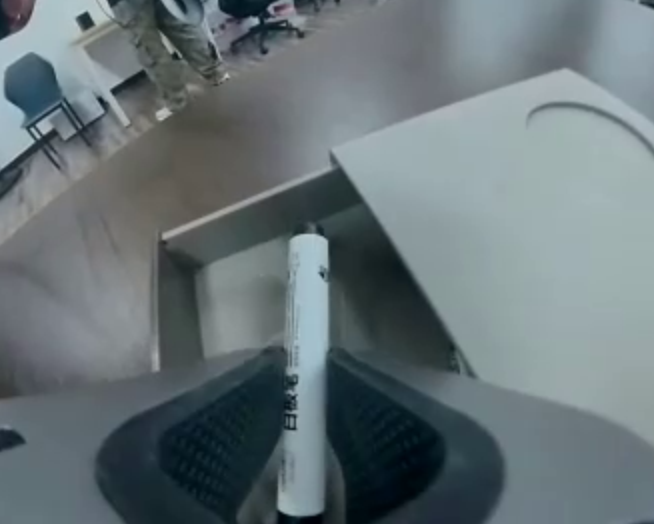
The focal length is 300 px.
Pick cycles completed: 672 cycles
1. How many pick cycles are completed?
672 cycles
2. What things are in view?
Marker, gripper, open drawer or box, table, chairs, desk, person's legs
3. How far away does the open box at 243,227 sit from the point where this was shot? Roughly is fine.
It's about 155 millimeters away.
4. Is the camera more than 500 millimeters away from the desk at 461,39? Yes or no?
no
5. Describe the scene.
A gripper with dark textured fingers holds a white marker with a black cap over an open grey drawer or box on a brownish table. In the background are chairs, a desk with white legs, and a person in camouflage-patterned trousers.
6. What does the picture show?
A gripper holds a white marker above an open grey compartment on a table.
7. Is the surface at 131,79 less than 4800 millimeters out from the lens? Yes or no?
yes
